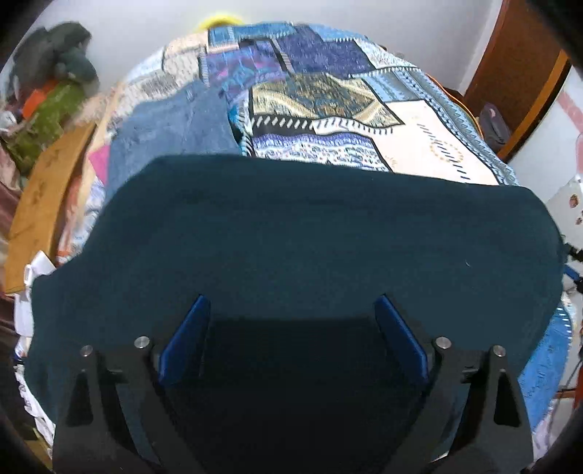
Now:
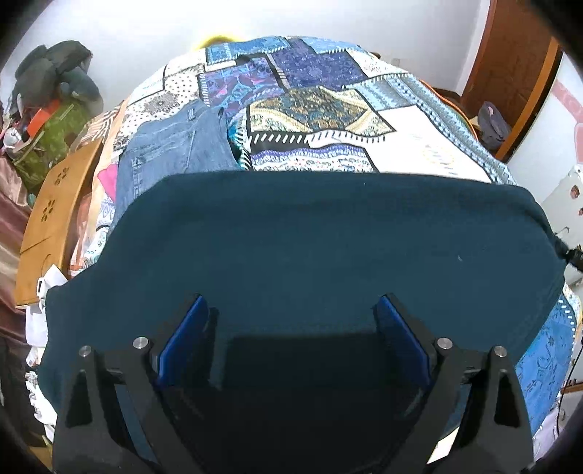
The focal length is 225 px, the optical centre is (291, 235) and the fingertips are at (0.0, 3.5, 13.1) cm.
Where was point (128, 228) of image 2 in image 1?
[119, 212]
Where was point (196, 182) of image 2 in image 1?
[195, 164]
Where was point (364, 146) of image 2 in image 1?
[371, 136]
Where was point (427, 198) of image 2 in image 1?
[433, 197]
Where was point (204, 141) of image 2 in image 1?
[203, 122]
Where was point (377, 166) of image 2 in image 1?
[384, 158]
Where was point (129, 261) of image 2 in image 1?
[117, 250]
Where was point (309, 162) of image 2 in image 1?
[314, 149]
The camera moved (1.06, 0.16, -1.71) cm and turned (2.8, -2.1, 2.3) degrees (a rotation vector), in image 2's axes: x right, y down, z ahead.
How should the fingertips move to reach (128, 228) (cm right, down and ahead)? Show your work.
Match in image 1: (119, 212)
Lens distortion: too large to triangulate
Depth by eye: about 16.4 cm
Right of the camera: about -14.8 cm
Down from the camera: about -0.6 cm
Offset = (right, down, depth) - fingertips = (-14.8, -0.6, 16.4) - (0.0, 3.5, 13.1) = (-14.8, -4.1, 3.3) cm
Between the fingers? no
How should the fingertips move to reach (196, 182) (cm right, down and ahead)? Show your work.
Match in image 1: (195, 164)
Lens distortion: too large to triangulate
Depth by eye: about 17.8 cm
Right of the camera: about -8.2 cm
Down from the camera: about -4.5 cm
Offset = (right, down, depth) - fingertips = (-8.2, -4.5, 17.8) - (0.0, 3.5, 13.1) = (-8.2, -8.0, 4.7) cm
Between the fingers? no
